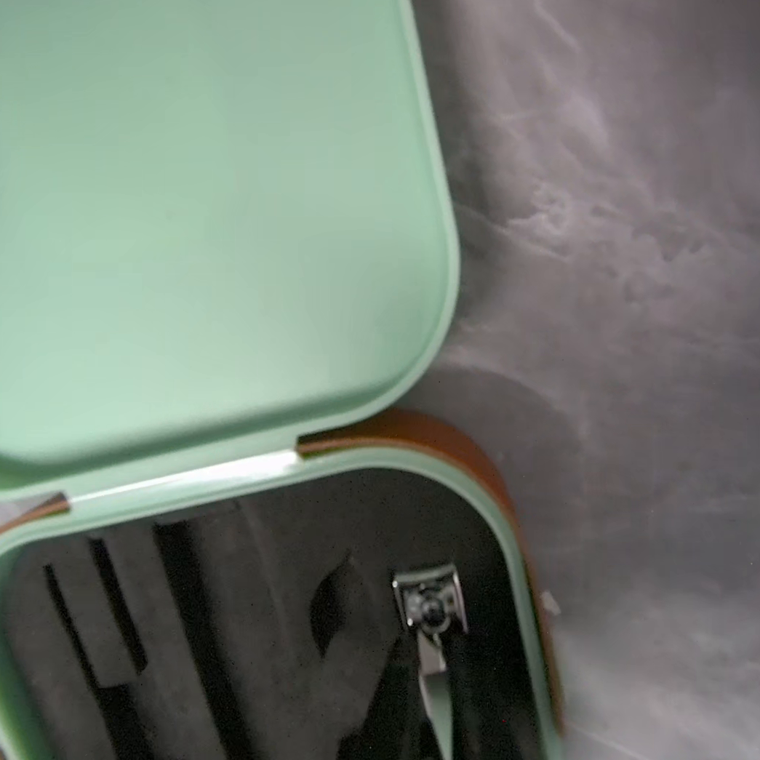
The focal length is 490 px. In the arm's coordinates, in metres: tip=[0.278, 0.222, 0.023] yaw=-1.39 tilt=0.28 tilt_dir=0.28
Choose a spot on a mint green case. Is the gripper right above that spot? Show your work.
Mint green case: pixel (109, 170)
Where the gripper would land: (410, 669)
Error right in the image ≈ -0.051 m
Error up in the image ≈ 0.086 m
Image right, in the arm's axes = (cos(yaw), sin(yaw)) = (cos(-1.39), sin(-1.39)) = (0.180, -0.984)
Image up, in the arm's axes = (-sin(yaw), cos(yaw)) = (0.984, 0.180)
Move = error right × image right + error up × image up = -0.051 × (0.180, -0.984) + 0.086 × (0.984, 0.180) = (0.075, 0.066) m
New position = tip + move = (0.278, 0.222) + (0.075, 0.066) = (0.353, 0.288) m
Distance to move = √(0.075² + 0.066²) = 0.100 m
Lined up (within 0.02 m)? 0.100 ≥ 0.02, so no
